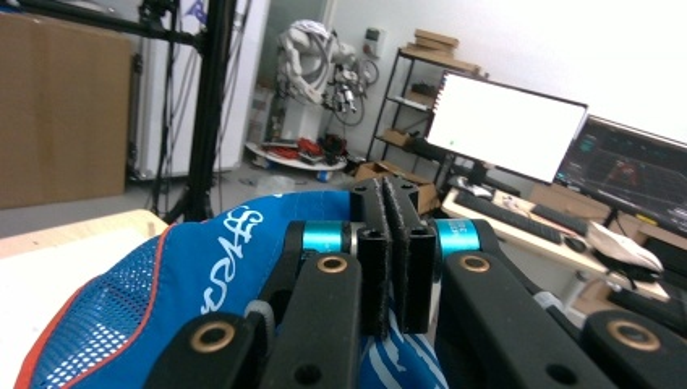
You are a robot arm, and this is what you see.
How far away does the spot at <350, 153> sit from the point where this was shot?
a. 3.7 meters
b. 6.2 meters

a.

How far away does the spot at <112, 136> sit from the point where this was shot?
a. 1.9 meters
b. 2.7 meters

a.

How far away does the spot at <389, 169> sit from the point where this was shot?
a. 6.5 meters
b. 1.5 meters
c. 3.1 meters

c.

How far away does the spot at <269, 75> sit from the point where this was shot?
a. 3.3 meters
b. 7.1 meters
c. 15.3 meters

a.

How far away does the spot at <635, 104> sit from the point where this was shot?
a. 1.1 meters
b. 5.2 meters
c. 2.4 meters

c.

How far away does the spot at <538, 96> sit from the point where this was shot?
a. 0.9 meters
b. 1.5 meters

b.

Calculate the distance from the spot at <350, 153> to the spot at <538, 96>.
a. 1.3 meters
b. 0.5 meters
c. 2.3 meters
d. 0.8 meters

c.

